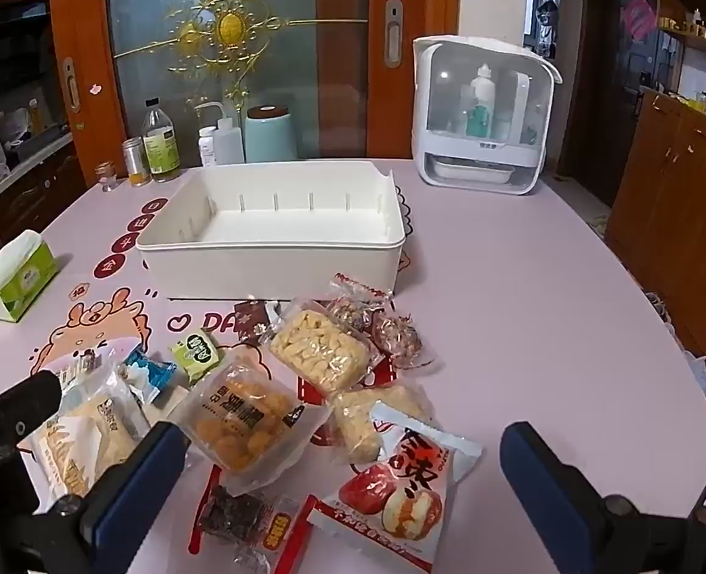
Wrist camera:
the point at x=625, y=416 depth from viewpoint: 30.5 centimetres.
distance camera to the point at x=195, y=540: 20.7 centimetres.
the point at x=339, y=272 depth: 39.4 centimetres.
